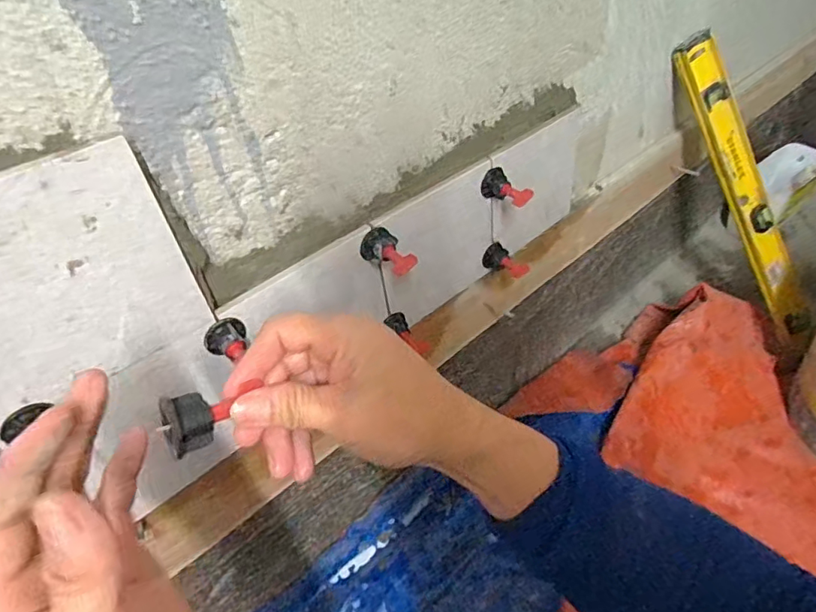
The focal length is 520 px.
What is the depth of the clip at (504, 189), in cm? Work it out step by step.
Endpoints: (483, 176), (525, 205)
True span ≈ 5.1 cm
Span in pixels = √((525 - 483)² + (205 - 176)²) = 51 px
Depth = focal length · true span / span in pixels = 520 · 5.1 / 51 = 52.0 cm
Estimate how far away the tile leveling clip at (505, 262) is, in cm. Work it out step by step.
Endpoints: (486, 248), (521, 277)
True span ≈ 5.1 cm
Span in pixels = √((521 - 486)² + (277 - 248)²) = 45 px
Depth = focal length · true span / span in pixels = 520 · 5.1 / 45 = 58.9 cm
